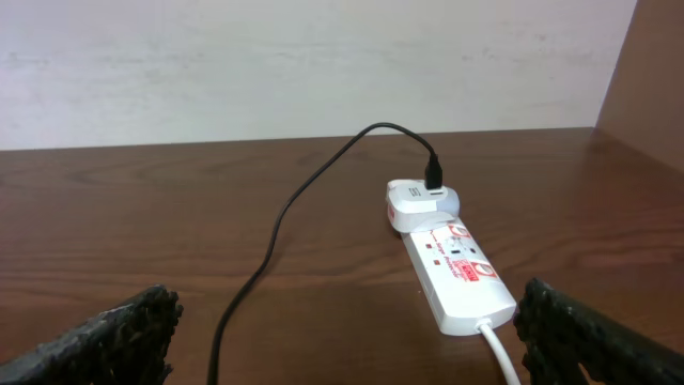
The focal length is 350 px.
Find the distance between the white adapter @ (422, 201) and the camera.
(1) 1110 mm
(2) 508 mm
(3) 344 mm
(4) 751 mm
3
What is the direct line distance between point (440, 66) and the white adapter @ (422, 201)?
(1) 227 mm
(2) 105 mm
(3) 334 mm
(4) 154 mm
3
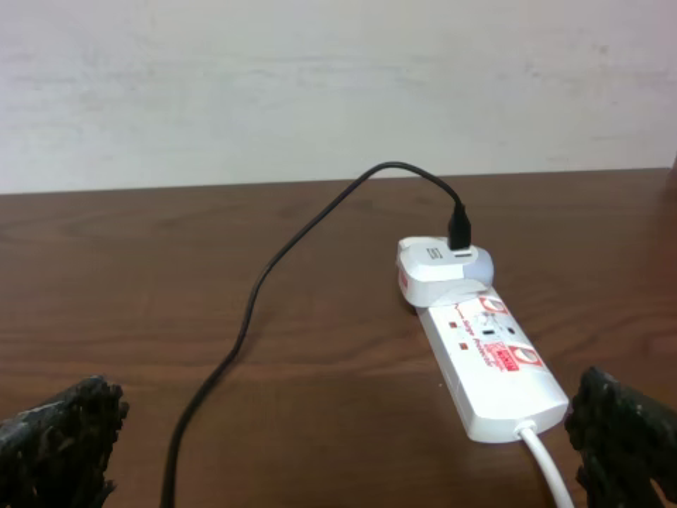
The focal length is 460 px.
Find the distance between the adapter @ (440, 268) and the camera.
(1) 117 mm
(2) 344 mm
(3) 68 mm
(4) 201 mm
2
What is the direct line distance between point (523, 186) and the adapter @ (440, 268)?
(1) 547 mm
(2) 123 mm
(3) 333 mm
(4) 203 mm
3
